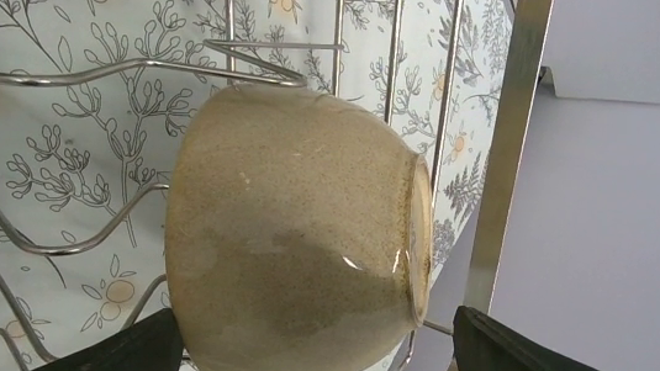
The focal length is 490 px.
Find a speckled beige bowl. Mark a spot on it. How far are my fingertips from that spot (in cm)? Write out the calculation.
Where the fingertips would meet: at (316, 316), depth ~ 14.9 cm
Speckled beige bowl: at (300, 223), depth ~ 11.8 cm
Ahead = object depth - fingertip depth = 11.8 - 14.9 = -3.1 cm
Right of the fingertips ~ -0.4 cm
Down from the fingertips ~ -2.7 cm
Total distance = sqrt(ahead**2 + right**2 + down**2) = sqrt((-3.1)**2 + (-0.4)**2 + (-2.7)**2) = 4.1 cm
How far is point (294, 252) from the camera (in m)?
0.12
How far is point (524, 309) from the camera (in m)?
0.41
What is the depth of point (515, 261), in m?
0.43
